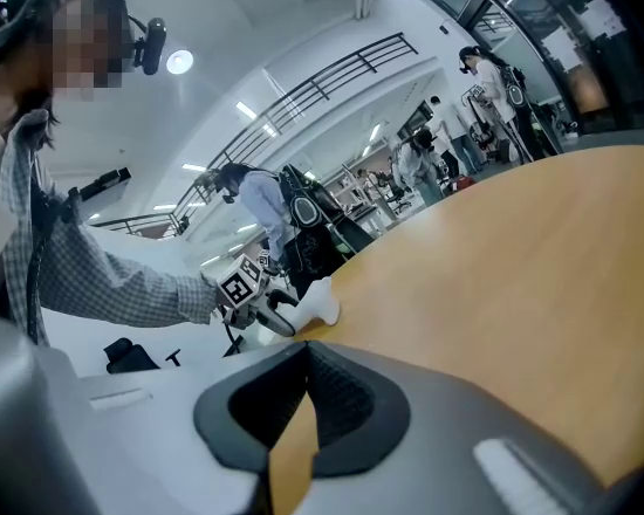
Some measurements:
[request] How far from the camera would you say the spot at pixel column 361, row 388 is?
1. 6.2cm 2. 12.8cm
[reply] 1
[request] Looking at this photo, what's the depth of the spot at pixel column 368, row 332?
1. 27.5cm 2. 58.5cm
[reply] 1
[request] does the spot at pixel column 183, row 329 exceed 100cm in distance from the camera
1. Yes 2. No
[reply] 1
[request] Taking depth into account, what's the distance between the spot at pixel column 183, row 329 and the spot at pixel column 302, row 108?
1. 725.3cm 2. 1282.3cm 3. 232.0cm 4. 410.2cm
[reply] 4
